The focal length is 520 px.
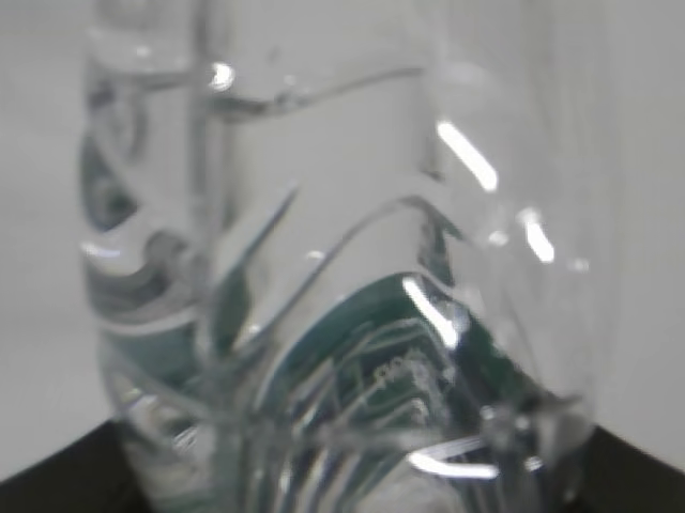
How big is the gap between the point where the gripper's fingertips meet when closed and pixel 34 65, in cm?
26.0

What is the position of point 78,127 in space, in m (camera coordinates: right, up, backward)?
(-0.158, 0.065, -0.313)

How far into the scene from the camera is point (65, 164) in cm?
30.9

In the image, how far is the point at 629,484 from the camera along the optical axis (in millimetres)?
64

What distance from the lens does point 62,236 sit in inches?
12.41

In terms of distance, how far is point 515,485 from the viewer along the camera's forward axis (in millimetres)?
81

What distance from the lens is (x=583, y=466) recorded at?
2.71 inches

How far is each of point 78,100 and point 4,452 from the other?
0.21m

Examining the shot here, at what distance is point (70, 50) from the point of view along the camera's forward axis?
0.987ft

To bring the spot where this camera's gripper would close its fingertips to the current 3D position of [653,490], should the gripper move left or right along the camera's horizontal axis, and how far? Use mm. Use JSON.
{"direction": "right", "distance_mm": 38}

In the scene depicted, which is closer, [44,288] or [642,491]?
[642,491]

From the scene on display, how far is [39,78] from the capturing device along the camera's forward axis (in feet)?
0.94

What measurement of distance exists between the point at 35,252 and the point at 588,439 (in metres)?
0.31

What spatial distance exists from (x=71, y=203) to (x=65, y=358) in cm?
9.7

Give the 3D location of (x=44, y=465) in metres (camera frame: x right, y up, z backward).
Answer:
(-0.038, -0.029, -0.067)

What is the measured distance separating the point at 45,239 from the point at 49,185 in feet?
0.10

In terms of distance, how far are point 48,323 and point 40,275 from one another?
1.22 inches

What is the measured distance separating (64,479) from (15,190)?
270 mm

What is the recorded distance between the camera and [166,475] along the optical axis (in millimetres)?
70

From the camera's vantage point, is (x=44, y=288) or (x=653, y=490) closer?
(x=653, y=490)

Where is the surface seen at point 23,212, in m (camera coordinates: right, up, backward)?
(-0.177, 0.014, -0.291)

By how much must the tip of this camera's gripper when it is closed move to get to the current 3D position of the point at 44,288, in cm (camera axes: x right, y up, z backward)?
(-17.4, -0.4, -18.8)

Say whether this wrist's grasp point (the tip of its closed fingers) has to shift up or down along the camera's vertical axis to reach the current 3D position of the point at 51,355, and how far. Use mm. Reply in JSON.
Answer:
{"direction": "down", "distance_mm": 46}

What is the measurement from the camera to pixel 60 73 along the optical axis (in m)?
0.30
